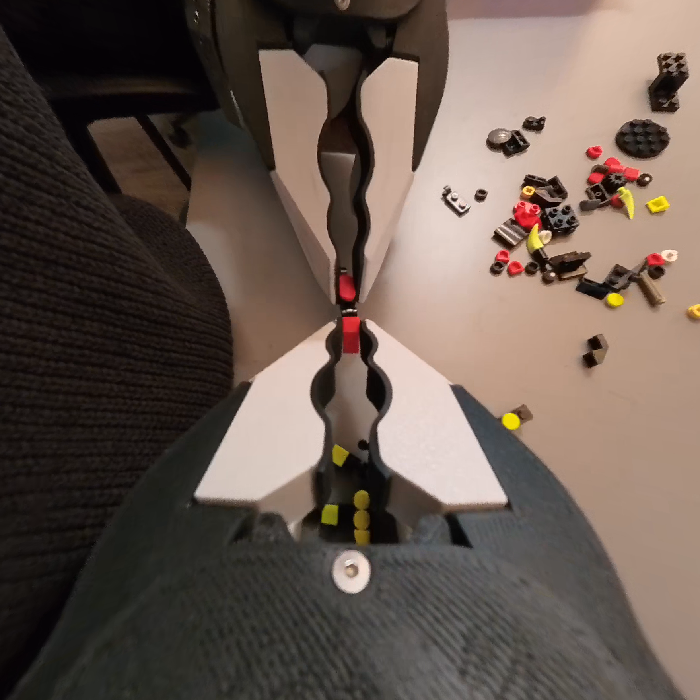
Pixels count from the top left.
> Estimate the distance between the camera and the surface at (699, 503).
about 15.1 cm
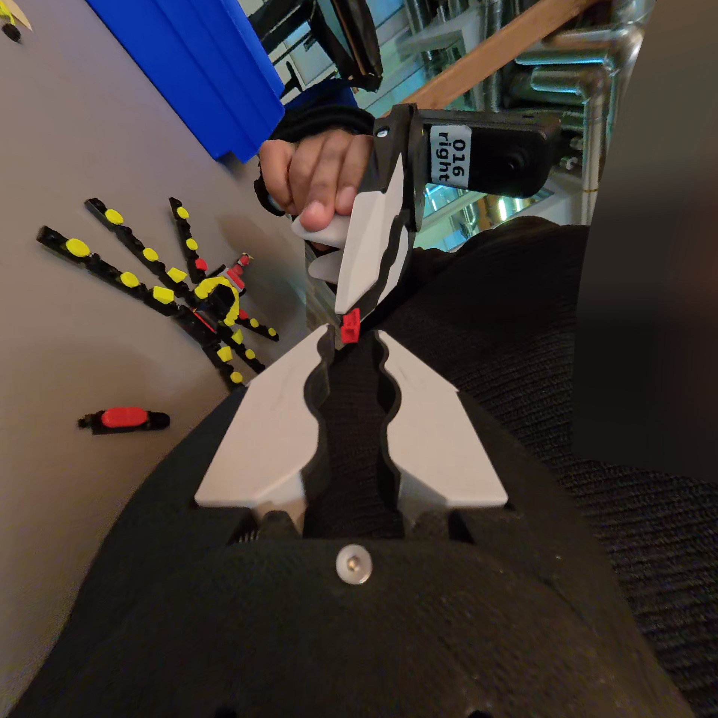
> Estimate the distance between the camera and the surface at (608, 544).
about 14.8 cm
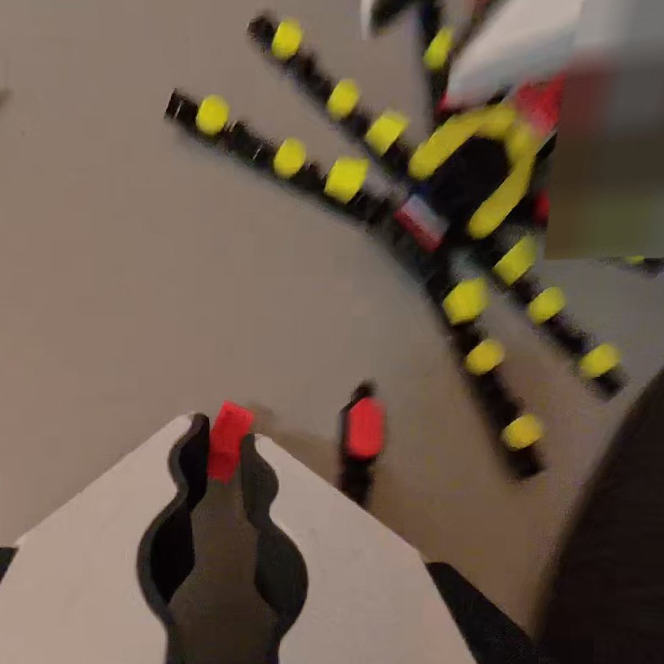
> Estimate the distance between the camera and the surface at (342, 425).
about 17.7 cm
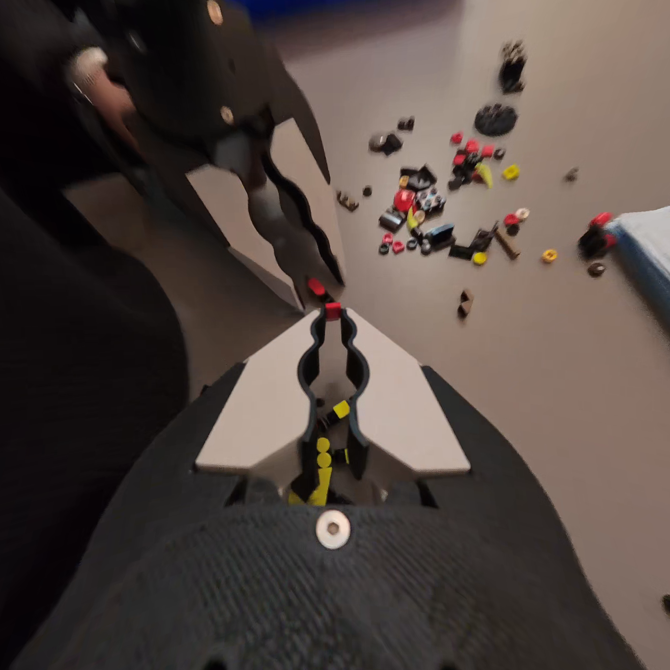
> Estimate the distance between the camera and the surface at (189, 273).
about 23.9 cm
